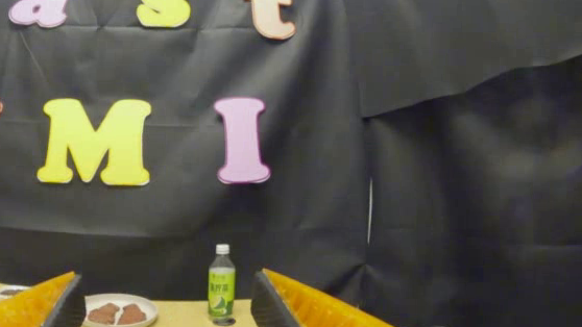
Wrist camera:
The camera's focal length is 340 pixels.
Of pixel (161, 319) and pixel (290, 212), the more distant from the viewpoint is pixel (290, 212).
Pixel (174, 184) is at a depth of 37.3 inches.
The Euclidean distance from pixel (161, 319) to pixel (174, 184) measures 17.7 inches.
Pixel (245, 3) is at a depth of 43.6 inches.
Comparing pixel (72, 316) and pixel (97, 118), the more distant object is pixel (97, 118).
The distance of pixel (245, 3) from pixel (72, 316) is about 49.1 inches.
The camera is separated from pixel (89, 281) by 32.0 inches.
